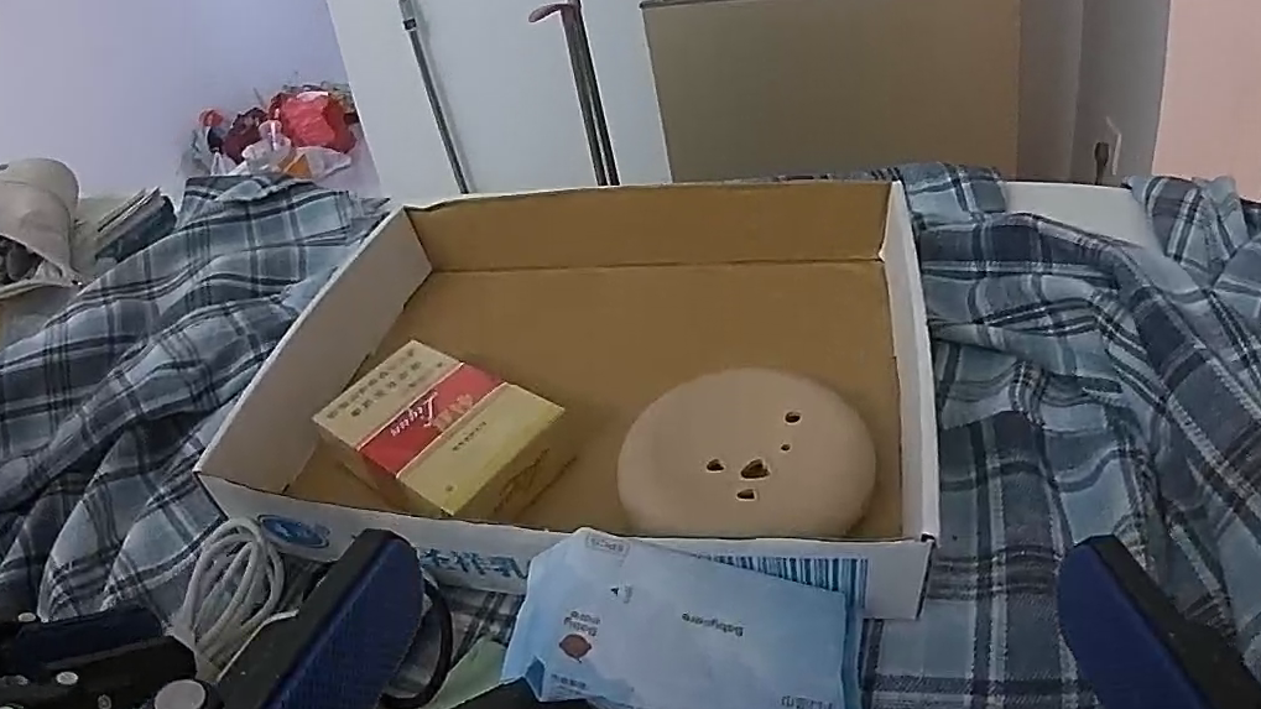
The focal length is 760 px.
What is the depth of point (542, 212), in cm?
34.2
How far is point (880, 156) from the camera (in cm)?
106.4
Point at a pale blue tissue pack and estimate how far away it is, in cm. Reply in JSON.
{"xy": [671, 640], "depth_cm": 16.2}
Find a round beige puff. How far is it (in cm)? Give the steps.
Position in the image: (739, 451)
Opposite edges: (620, 453), (874, 453)
Apparent size = 874 − 620 = 254 px
True size ≈ 8.0 cm
Distance = focal length × true size ÷ apparent size = 760 × 8.0 ÷ 254 = 23.9 cm
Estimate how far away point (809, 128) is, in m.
1.054
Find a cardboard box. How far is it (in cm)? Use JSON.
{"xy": [602, 300], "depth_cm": 33.2}
